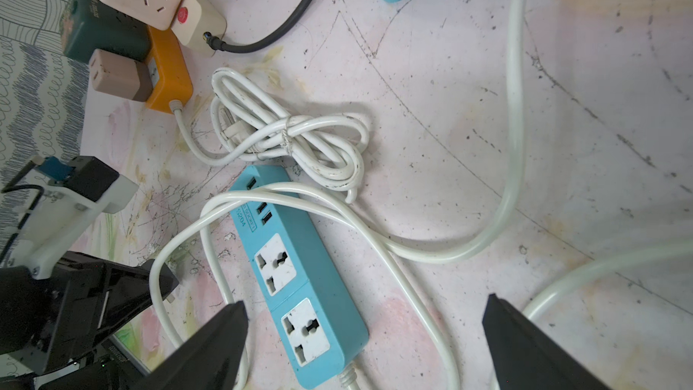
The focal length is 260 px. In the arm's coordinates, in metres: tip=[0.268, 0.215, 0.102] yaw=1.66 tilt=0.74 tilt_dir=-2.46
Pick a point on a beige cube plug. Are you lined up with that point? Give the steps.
Beige cube plug: at (118, 74)
Going straight down, the gripper lands at: (423, 265)
Error right in the image ≈ -0.307 m
Error up in the image ≈ 0.165 m
Image right, in the arm's axes = (cos(yaw), sin(yaw)) = (cos(1.66), sin(1.66)) = (-0.089, 0.996)
Image up, in the arm's axes = (-sin(yaw), cos(yaw)) = (-0.996, -0.089)
Move = error right × image right + error up × image up = -0.307 × (-0.089, 0.996) + 0.165 × (-0.996, -0.089) = (-0.137, -0.320) m
Target = tip + move = (0.268, 0.215) + (-0.137, -0.320) = (0.131, -0.105) m
Length of the move = √((-0.137)² + (-0.320)²) = 0.348 m
Lined up (within 0.02 m)? 0.348 ≥ 0.02, so no
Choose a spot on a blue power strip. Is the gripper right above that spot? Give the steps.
Blue power strip: at (321, 327)
Going straight down, the gripper lands at: (423, 265)
Error right in the image ≈ -0.063 m
Error up in the image ≈ -0.039 m
Image right, in the arm's axes = (cos(yaw), sin(yaw)) = (cos(1.66), sin(1.66)) = (-0.089, 0.996)
Image up, in the arm's axes = (-sin(yaw), cos(yaw)) = (-0.996, -0.089)
Move = error right × image right + error up × image up = -0.063 × (-0.089, 0.996) + (-0.039) × (-0.996, -0.089) = (0.044, -0.059) m
Target = tip + move = (0.268, 0.215) + (0.044, -0.059) = (0.312, 0.156) m
Length of the move = √(0.044² + (-0.059)²) = 0.074 m
Lined up (within 0.02 m)? 0.074 ≥ 0.02, so no
